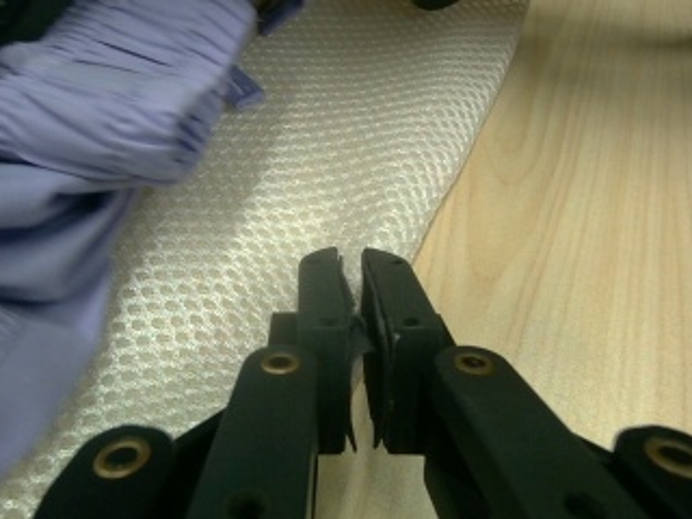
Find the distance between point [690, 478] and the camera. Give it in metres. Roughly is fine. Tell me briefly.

Roughly 0.06 meters.

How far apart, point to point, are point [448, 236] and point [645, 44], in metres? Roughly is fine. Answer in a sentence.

They're about 0.15 meters apart.

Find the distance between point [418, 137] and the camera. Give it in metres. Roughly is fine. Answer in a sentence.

It's roughly 0.13 meters from the lens.

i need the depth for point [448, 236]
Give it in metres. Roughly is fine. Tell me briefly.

Maybe 0.13 meters.

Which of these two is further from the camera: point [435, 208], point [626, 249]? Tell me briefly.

Point [626, 249].

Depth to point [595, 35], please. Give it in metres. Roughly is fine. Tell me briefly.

Roughly 0.20 meters.

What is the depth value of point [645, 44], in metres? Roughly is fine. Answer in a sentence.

The depth is 0.21 meters.

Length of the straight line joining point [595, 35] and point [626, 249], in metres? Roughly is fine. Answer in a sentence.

I'd say 0.10 meters.

